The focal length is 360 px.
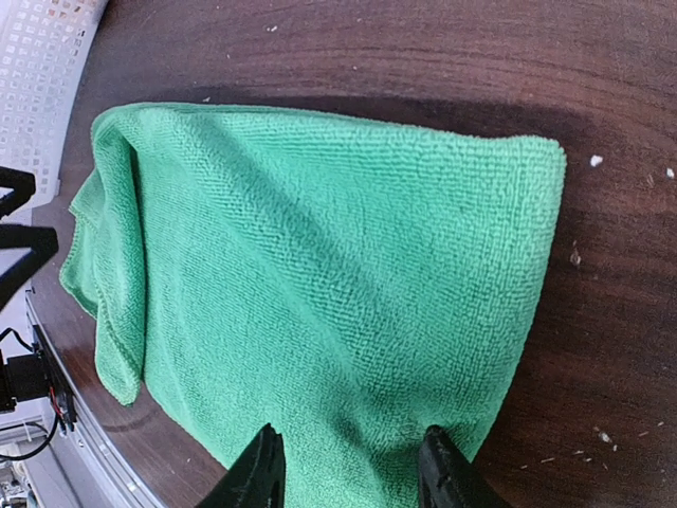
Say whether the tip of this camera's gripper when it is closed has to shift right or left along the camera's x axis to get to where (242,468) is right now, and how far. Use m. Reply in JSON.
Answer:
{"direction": "left", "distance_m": 0.024}

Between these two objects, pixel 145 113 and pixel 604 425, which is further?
pixel 145 113

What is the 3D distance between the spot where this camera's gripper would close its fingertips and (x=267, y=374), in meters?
0.038

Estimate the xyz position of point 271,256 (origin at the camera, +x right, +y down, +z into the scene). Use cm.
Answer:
(-2.1, 0.1, 10.1)

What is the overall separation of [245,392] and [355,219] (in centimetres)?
7.7

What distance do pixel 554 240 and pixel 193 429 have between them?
0.164 m

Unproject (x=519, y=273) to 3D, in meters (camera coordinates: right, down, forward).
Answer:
(0.036, 0.004, 0.067)

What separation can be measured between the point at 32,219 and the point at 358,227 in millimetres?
600

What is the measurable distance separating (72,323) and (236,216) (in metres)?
0.318

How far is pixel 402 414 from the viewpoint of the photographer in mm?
88

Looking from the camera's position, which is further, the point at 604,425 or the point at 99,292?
the point at 99,292

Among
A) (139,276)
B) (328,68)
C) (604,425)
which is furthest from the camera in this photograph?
(139,276)

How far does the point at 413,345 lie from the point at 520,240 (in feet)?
0.119

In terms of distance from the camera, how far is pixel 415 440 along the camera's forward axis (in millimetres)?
88

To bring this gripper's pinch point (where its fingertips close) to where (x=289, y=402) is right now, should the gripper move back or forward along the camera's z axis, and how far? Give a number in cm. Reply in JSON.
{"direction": "forward", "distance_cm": 1.8}

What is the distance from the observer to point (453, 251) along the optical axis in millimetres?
74

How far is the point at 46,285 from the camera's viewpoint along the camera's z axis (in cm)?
36.0

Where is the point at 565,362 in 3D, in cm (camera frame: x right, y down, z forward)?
(5.9, 2.9, 8.0)

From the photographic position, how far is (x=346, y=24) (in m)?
0.112

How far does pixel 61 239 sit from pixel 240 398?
32.0cm

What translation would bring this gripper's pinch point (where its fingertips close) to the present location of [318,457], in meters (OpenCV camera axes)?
(-0.010, 0.013, 0.012)

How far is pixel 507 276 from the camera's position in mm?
68

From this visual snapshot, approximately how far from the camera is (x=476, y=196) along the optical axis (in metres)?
0.068

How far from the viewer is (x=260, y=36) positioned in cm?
13.4

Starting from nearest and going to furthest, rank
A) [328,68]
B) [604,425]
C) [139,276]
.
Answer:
[604,425] < [328,68] < [139,276]

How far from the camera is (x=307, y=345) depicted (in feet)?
0.343

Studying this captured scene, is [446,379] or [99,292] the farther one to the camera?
[99,292]
